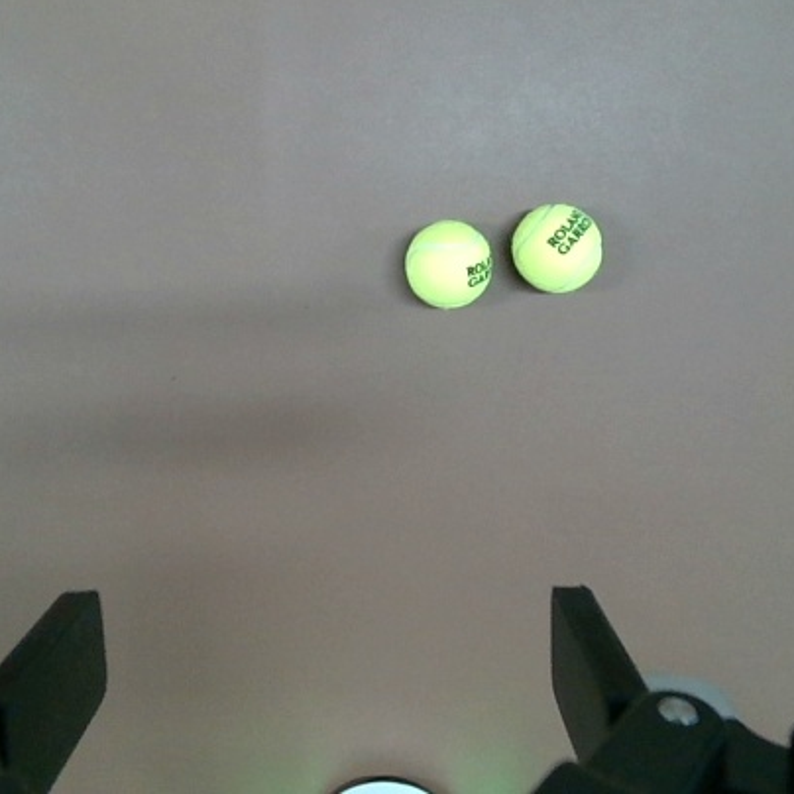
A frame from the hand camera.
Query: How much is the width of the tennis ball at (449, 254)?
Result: Approximately 6.4 centimeters.
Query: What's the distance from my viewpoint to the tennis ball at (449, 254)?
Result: Approximately 57.1 centimeters.
